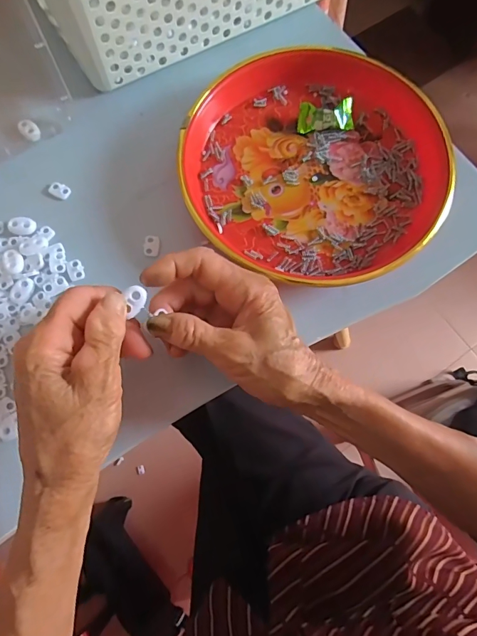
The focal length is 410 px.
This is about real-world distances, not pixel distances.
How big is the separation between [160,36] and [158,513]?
928mm

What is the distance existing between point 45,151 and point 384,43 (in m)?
1.574

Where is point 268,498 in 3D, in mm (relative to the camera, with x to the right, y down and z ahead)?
(32, 192, 431)

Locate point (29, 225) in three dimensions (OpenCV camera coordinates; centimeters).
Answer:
(-17.4, -7.7, 33.8)

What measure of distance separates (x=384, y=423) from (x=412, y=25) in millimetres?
1624

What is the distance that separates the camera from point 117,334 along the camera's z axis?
0.760 ft

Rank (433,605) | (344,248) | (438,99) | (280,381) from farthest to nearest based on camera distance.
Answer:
(438,99) > (433,605) > (344,248) > (280,381)

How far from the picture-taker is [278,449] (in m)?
0.442

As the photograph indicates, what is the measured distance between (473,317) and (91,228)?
4.591 feet

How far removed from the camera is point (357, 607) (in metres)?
0.380

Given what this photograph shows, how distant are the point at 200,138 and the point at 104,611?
0.902 m

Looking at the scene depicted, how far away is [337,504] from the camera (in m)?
0.417

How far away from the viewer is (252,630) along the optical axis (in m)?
0.369

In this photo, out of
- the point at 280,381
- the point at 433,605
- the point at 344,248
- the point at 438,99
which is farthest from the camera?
the point at 438,99

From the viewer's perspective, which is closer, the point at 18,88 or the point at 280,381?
the point at 280,381

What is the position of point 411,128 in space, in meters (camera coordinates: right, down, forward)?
(0.151, -0.165, 0.354)

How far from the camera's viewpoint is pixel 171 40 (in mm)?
361

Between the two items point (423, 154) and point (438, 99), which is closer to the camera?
point (423, 154)

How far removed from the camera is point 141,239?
1.117ft

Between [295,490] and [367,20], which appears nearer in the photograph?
[295,490]

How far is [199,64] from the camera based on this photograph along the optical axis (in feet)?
1.280

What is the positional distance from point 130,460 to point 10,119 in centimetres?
79.9

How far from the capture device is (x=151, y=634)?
0.830m
